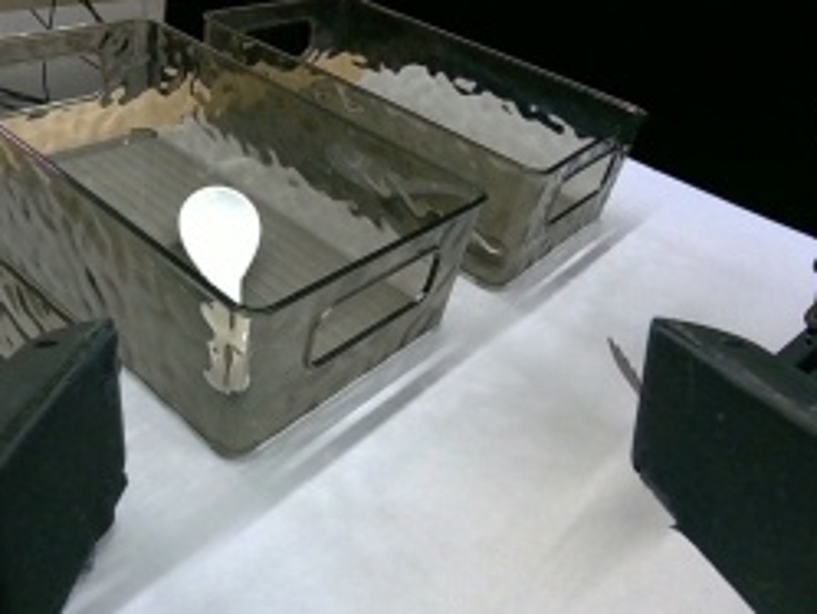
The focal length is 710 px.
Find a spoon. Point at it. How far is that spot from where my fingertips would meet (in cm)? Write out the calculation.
Where the fingertips would meet: pixel (389, 350), depth ≈ 11.2 cm
Spoon: pixel (221, 224), depth ≈ 37.3 cm
Forward = object depth - fingertip depth = 37.3 - 11.2 = 26.1 cm
Right of the fingertips ≈ -6.3 cm
Down from the fingertips ≈ -5.0 cm
Total distance = √(forward² + right² + down²) = √(26.1² + (-6.3)² + (-5.0)²) = 27.3 cm
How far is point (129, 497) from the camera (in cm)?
25.8
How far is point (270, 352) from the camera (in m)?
0.249
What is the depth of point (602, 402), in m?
0.342
